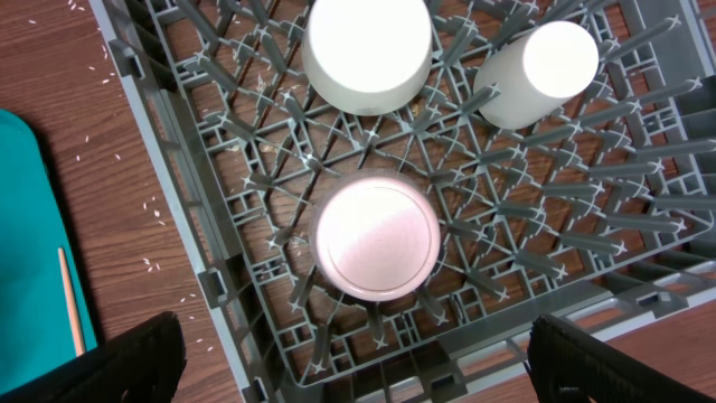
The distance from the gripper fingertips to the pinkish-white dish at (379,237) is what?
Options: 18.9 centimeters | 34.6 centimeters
18.9 centimeters
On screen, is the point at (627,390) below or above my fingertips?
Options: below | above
below
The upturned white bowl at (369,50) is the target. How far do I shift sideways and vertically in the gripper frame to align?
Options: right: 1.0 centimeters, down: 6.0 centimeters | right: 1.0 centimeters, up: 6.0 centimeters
right: 1.0 centimeters, up: 6.0 centimeters
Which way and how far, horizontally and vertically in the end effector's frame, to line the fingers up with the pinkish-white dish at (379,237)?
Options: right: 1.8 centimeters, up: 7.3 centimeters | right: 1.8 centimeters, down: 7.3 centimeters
right: 1.8 centimeters, down: 7.3 centimeters
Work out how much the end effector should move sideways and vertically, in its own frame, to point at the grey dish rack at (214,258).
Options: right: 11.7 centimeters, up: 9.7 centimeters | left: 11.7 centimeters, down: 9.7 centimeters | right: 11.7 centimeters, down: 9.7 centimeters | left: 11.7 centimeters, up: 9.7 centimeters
left: 11.7 centimeters, down: 9.7 centimeters
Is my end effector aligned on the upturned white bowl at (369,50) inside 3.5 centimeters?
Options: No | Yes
No
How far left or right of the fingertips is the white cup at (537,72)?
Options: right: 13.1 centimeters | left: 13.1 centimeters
right: 13.1 centimeters
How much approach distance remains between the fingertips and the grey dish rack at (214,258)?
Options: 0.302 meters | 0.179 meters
0.179 meters
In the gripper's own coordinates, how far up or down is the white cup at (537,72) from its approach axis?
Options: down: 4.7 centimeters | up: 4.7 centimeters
up: 4.7 centimeters
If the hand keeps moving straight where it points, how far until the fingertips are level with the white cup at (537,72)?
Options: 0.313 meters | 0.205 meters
0.205 meters
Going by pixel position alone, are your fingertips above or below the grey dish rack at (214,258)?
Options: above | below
below
